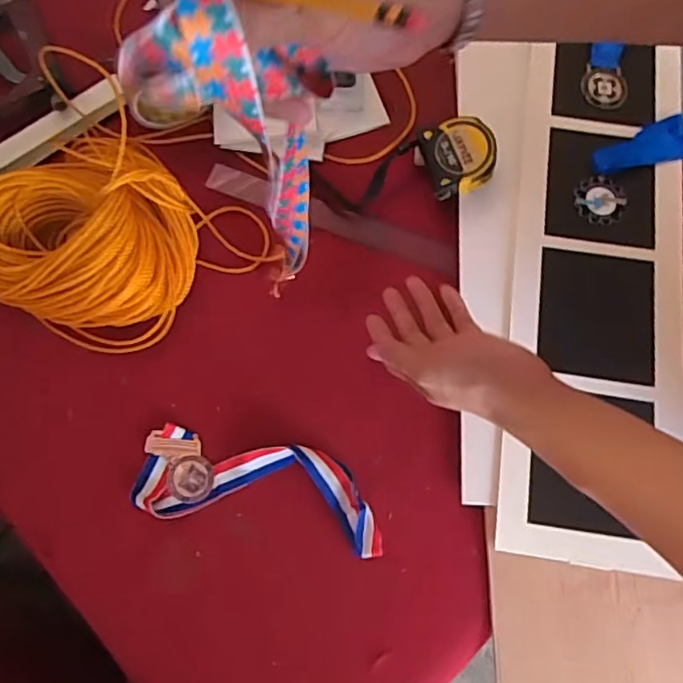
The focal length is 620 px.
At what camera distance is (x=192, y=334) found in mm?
558

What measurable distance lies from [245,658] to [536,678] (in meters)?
0.230

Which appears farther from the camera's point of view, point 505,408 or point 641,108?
point 641,108

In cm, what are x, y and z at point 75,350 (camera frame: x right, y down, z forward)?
(-23.7, 0.8, 54.3)

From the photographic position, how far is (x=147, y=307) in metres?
0.544

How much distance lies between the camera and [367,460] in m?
0.538

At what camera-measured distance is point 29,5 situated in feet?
2.060

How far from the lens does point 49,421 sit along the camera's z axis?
526 millimetres

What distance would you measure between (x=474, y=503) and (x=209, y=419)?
0.236 meters

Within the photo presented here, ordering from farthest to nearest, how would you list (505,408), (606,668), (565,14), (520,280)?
(520,280), (606,668), (505,408), (565,14)

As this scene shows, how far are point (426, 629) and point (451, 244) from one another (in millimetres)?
330

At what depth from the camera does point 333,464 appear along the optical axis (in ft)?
1.729

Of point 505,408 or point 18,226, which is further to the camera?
point 18,226

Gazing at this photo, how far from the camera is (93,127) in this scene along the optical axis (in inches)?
24.03

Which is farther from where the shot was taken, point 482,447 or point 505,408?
point 482,447

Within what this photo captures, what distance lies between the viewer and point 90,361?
54.3cm

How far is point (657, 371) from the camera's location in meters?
0.553

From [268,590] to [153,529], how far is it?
0.350 ft

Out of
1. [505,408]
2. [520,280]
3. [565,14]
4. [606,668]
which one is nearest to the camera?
[565,14]

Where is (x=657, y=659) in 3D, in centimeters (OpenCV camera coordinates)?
(24.8, 24.9, 50.5)

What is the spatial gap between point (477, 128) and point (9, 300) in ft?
1.475

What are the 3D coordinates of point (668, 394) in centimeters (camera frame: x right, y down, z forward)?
(28.0, 4.6, 54.4)

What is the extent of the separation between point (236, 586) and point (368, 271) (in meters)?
0.296
